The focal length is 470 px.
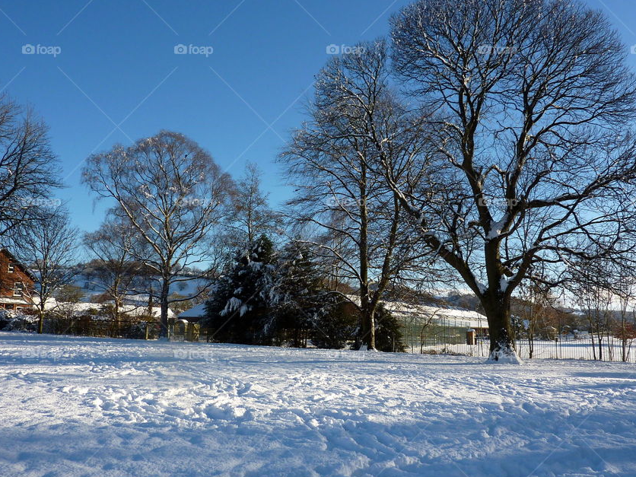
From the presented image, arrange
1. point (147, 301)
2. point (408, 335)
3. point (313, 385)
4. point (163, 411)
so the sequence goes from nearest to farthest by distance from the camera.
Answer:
point (163, 411) < point (313, 385) < point (408, 335) < point (147, 301)

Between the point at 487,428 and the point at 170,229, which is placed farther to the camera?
the point at 170,229

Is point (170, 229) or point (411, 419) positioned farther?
point (170, 229)

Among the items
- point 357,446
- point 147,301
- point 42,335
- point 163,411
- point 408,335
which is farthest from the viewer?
point 147,301

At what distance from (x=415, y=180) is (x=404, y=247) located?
2.93 m

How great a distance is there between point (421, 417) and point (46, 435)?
14.4 ft

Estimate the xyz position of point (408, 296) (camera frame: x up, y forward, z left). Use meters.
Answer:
(-2.27, 18.08, -3.56)

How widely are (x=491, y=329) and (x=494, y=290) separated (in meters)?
1.27

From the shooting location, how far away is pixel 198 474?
4118 mm

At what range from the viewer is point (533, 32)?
14028 millimetres

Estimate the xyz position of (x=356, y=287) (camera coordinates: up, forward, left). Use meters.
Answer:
(-2.54, 23.76, -1.98)

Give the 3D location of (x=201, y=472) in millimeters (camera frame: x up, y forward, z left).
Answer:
(-2093, 4157, 1045)

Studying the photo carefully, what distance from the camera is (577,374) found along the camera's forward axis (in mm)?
11604

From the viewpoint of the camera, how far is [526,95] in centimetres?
1492

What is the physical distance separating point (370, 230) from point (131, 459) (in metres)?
15.6

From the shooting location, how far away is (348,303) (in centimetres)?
2492

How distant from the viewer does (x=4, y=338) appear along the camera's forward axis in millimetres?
19423

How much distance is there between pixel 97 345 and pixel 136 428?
44.7 ft

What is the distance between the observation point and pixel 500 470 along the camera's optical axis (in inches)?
186

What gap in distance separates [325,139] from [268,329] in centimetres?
1201

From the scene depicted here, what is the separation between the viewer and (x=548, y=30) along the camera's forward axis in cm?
1395

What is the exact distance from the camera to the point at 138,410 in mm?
5898
